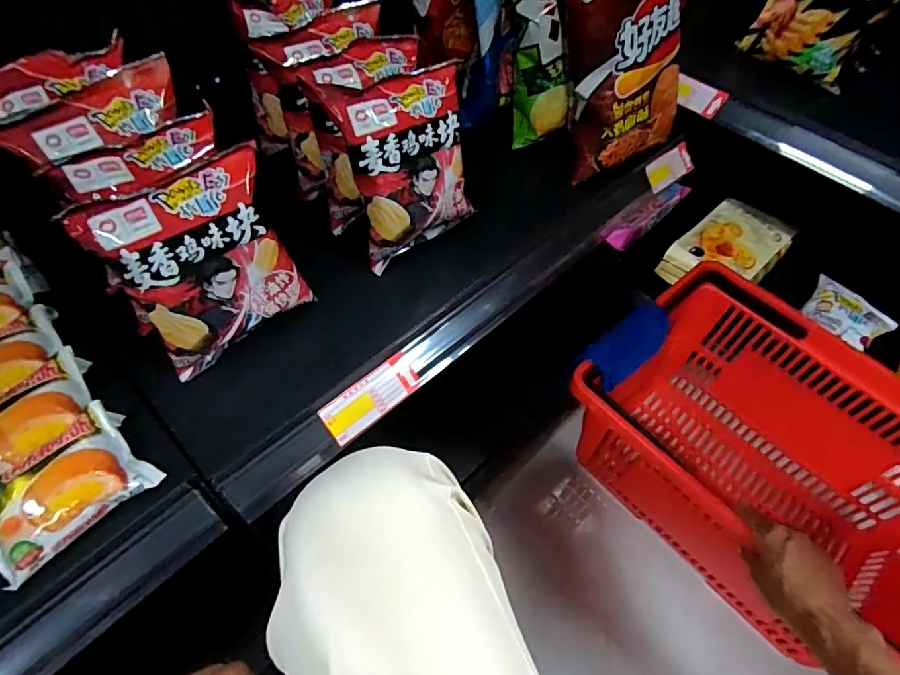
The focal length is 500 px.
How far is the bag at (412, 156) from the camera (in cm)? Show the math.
Edges: (341, 91), (383, 271)
Physical size ≈ 17.9 cm
Size in pixels = √((383 - 341)² + (271 - 91)²) = 185 px
Distance from the camera = focal length · physical size / size in pixels = 500 · 17.9 / 185 = 48.4 cm
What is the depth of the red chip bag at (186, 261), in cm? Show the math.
Edges: (61, 222), (255, 146)
Physical size ≈ 17.1 cm
Size in pixels = √((255 - 61)² + (222 - 146)²) = 208 px
Distance from the camera = focal length · physical size / size in pixels = 500 · 17.1 / 208 = 41.1 cm
